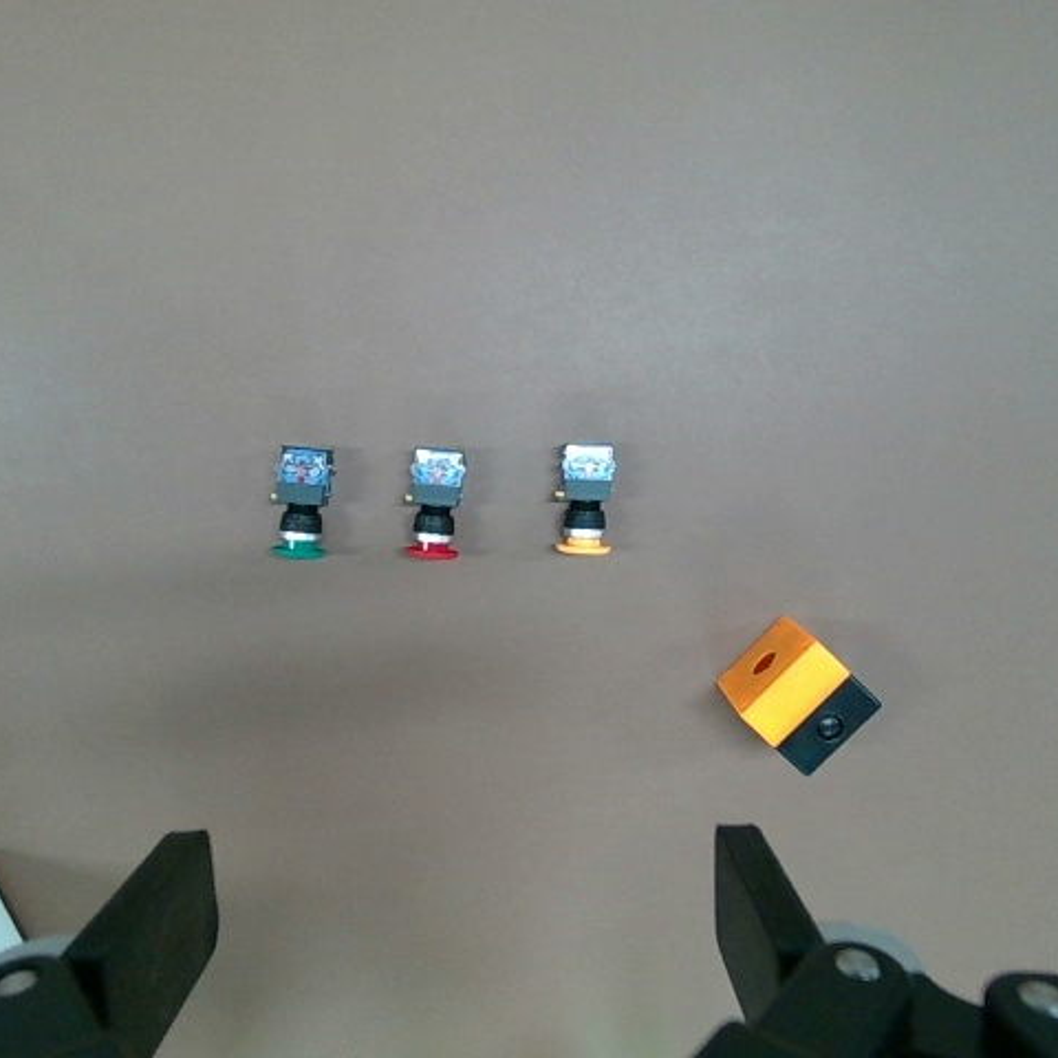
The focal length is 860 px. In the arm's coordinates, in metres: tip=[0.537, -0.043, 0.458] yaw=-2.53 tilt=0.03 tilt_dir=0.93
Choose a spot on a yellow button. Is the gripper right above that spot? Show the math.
Yellow button: at (580, 501)
Where the gripper would land: (520, 532)
Error right in the picture ≈ 0.044 m
Error up in the picture ≈ 0.026 m
Picture right, in the arm's axes = (cos(yaw), sin(yaw)) = (cos(-2.53), sin(-2.53)) = (-0.819, -0.574)
Picture up, in the arm's axes = (-sin(yaw), cos(yaw)) = (0.574, -0.819)
Move = error right * picture right + error up * picture up = 0.044 * (-0.819, -0.574) + 0.026 * (0.574, -0.819) = (-0.021, -0.047) m
New position = tip + move = (0.537, -0.043) + (-0.021, -0.047) = (0.516, -0.090) m
Length of the move = sqrt((-0.021)^2 + (-0.047)^2) = 0.051 m
Lined up (within 0.02 m)? 0.051 >= 0.02, so no
